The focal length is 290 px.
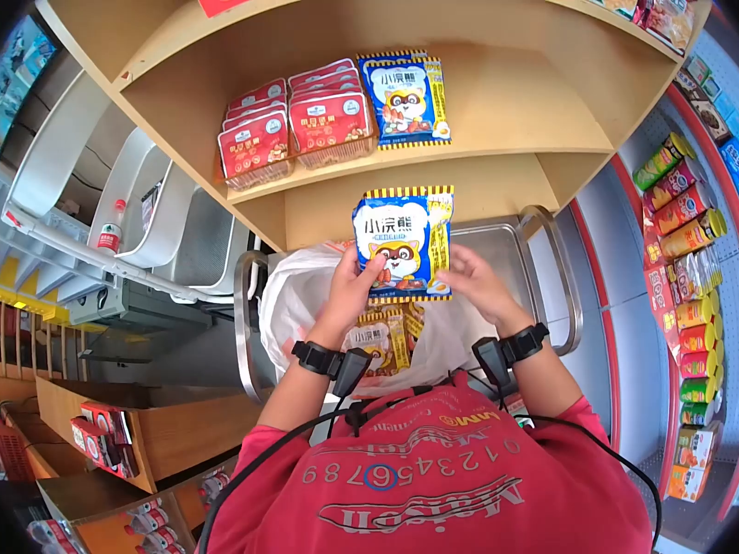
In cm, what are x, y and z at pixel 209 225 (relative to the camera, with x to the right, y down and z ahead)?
(-53.2, -17.0, 82.8)

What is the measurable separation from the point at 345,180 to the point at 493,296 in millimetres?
606

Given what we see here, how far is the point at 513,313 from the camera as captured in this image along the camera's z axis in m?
0.33

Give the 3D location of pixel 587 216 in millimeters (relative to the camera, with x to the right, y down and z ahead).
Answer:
(794, -219, 793)

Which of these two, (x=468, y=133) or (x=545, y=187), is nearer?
(x=468, y=133)

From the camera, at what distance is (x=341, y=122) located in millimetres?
426

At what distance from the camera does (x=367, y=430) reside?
0.917 feet

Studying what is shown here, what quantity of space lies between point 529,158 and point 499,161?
4.27 inches

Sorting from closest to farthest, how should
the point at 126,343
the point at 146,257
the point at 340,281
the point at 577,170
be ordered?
the point at 340,281 < the point at 146,257 < the point at 577,170 < the point at 126,343

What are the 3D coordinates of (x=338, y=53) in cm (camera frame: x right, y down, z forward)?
(-7.7, -54.2, 52.8)

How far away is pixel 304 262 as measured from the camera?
0.48 m

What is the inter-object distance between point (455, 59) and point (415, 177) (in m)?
0.38

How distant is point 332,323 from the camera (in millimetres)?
354

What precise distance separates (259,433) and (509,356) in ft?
1.09

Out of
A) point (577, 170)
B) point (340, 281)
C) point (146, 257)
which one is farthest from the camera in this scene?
point (577, 170)

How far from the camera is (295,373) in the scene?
1.129ft

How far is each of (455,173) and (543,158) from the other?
0.32 metres

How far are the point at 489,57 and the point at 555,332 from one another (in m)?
1.17

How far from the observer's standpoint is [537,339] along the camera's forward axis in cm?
31.2

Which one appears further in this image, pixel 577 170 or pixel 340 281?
pixel 577 170

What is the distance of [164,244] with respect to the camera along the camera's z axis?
1.369 ft

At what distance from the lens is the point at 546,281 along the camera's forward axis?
1.15 meters
